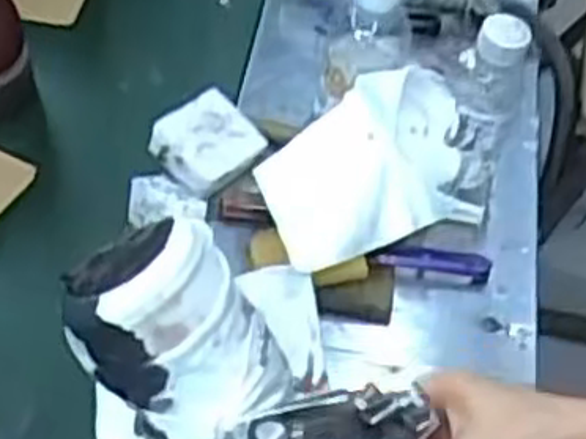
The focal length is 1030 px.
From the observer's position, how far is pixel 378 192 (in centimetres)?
68.1

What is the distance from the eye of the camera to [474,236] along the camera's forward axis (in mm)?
736

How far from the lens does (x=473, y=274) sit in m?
0.70

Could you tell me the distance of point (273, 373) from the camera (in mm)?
557

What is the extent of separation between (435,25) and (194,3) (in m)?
0.22

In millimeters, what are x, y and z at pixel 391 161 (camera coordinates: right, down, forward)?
(66, -39, 690)

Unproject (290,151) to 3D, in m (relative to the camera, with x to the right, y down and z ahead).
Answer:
(-0.001, -0.046, 0.704)

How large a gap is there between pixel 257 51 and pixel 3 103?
0.20 m

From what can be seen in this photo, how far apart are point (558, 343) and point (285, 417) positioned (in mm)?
1229

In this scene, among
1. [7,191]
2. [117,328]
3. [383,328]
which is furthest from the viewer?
[7,191]

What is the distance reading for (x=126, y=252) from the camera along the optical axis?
54.4 centimetres

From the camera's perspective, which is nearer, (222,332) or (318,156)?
(222,332)

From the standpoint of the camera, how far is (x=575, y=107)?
0.96 metres

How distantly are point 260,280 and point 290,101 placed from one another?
189 millimetres

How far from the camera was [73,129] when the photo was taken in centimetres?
83.9

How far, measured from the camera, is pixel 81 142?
0.84 meters

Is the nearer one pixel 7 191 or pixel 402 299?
pixel 402 299

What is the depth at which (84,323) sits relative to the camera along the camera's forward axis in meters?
0.53

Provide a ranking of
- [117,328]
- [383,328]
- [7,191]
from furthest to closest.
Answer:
[7,191] → [383,328] → [117,328]

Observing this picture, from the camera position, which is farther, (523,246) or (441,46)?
(441,46)

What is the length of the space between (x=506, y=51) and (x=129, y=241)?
0.923ft

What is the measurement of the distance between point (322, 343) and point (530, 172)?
0.24 m

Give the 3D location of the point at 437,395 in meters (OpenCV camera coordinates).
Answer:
(0.078, 0.095, 0.555)
